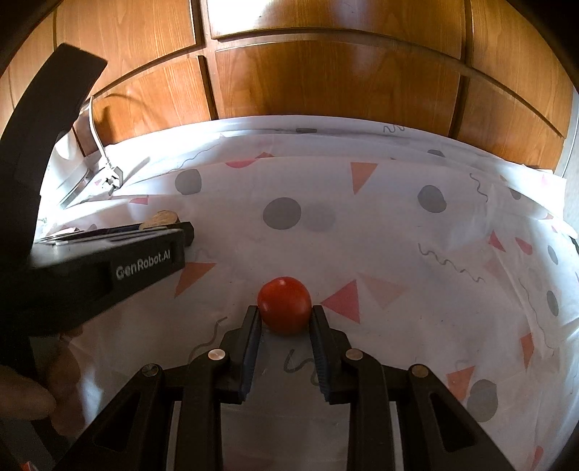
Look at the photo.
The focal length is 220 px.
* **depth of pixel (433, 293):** 0.124 m
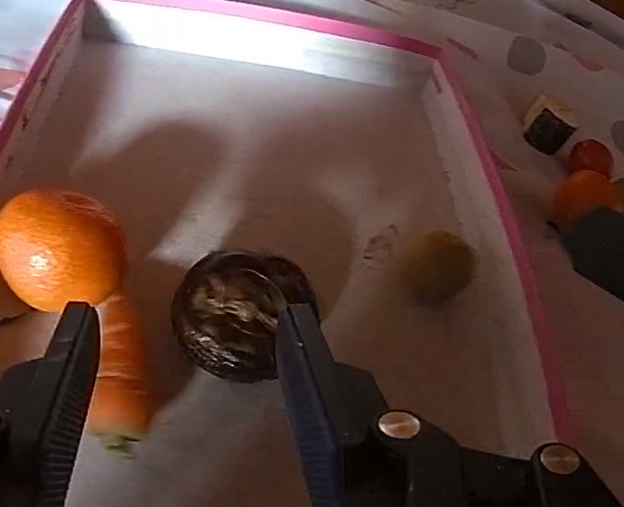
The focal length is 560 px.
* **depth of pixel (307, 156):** 0.236 m
